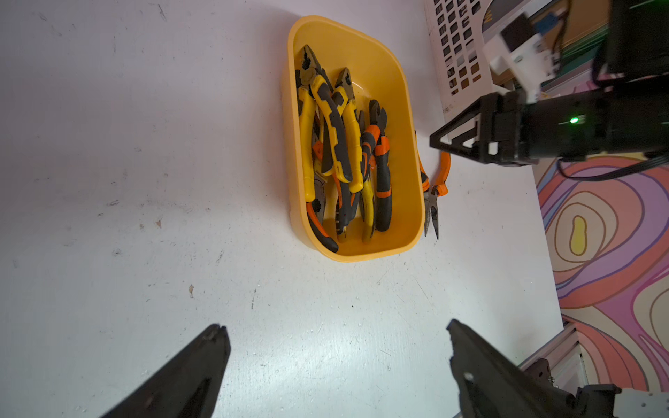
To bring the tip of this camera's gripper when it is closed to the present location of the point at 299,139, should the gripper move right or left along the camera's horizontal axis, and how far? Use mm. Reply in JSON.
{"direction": "left", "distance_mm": 33}

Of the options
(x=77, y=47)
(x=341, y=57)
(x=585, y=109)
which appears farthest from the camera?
(x=341, y=57)

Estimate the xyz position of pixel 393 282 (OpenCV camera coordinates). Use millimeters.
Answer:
(81, 101, 330)

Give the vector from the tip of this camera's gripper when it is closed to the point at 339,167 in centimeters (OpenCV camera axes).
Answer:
(0.4, -8.6, 13.6)

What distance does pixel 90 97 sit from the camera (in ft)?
0.644

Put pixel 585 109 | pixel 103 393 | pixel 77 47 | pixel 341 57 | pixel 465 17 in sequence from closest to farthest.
1. pixel 103 393
2. pixel 77 47
3. pixel 585 109
4. pixel 341 57
5. pixel 465 17

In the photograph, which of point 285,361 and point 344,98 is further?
point 344,98

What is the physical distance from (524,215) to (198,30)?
70.3 centimetres

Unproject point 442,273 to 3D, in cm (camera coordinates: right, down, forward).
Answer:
(17.6, 10.4, 38.4)

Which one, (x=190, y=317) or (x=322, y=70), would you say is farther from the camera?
(x=322, y=70)

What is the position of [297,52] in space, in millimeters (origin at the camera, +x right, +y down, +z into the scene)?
(-44, -164, 266)

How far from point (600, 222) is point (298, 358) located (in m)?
0.758

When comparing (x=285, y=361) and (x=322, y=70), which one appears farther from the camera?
(x=322, y=70)

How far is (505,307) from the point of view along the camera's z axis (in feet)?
1.513

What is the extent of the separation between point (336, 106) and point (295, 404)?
0.301 metres

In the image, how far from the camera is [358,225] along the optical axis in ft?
1.002

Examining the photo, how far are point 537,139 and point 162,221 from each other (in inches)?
14.90

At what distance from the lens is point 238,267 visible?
23.4 cm

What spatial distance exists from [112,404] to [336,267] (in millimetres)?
215

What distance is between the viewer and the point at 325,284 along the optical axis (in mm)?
278

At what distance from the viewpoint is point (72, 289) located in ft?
0.575

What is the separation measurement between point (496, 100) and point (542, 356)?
1.815 ft

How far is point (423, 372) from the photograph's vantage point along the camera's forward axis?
334 mm

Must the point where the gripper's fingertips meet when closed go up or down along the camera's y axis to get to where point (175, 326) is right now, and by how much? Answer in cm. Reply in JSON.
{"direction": "down", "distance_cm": 4.8}

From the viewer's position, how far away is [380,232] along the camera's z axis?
31.3cm

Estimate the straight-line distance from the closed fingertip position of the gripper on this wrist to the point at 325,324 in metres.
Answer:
0.193

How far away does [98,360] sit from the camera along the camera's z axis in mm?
177
